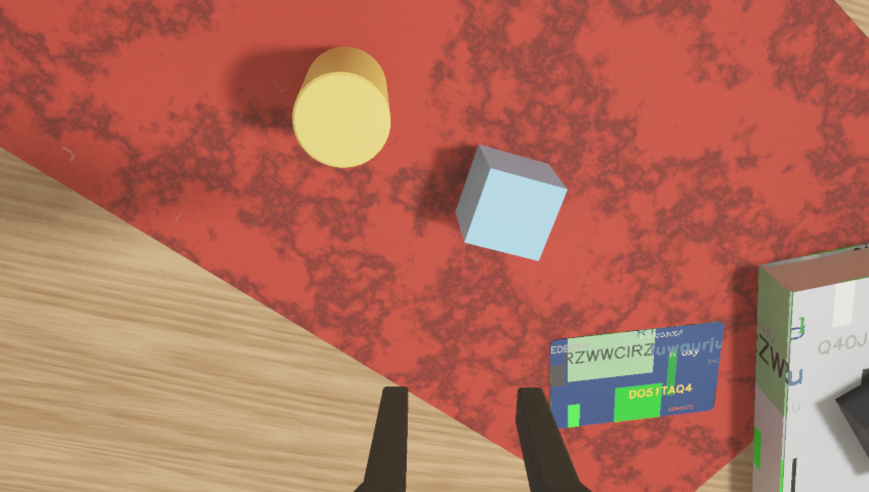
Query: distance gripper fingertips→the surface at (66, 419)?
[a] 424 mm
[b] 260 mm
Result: b
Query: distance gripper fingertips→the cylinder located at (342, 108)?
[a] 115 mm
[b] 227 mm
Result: a
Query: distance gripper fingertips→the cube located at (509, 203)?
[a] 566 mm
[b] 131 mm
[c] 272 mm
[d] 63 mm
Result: b
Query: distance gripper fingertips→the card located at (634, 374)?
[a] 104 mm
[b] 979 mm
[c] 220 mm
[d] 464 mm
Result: c
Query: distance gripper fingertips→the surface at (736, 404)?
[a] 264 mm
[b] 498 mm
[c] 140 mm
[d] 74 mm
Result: a
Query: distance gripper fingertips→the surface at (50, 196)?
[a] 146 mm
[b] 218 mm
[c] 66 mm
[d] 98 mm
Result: b
